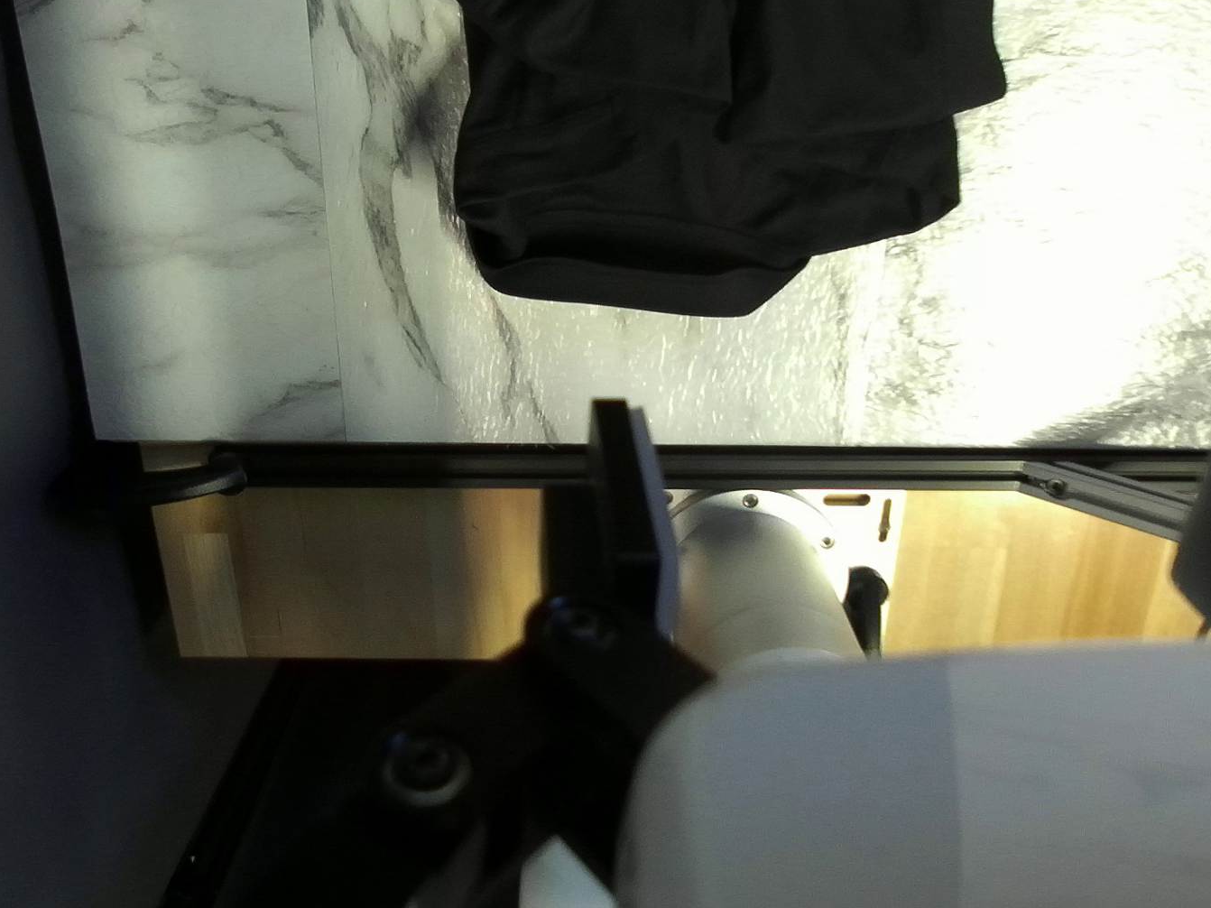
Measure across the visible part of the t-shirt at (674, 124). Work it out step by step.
Real size: about 24.7 cm
Edges: (462, 124), (952, 124)
Apparent size = 952 - 462 = 490 px
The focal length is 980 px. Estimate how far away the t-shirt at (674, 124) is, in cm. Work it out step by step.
Distance = focal length * real size / apparent size = 980 * 24.7 / 490 = 49.4 cm
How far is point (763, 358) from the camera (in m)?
0.562
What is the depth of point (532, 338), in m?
0.568
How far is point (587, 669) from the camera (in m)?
0.096
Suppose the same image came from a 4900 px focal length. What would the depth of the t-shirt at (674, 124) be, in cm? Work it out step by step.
Distance = focal length * real size / apparent size = 4900 * 24.7 / 490 = 247.0 cm
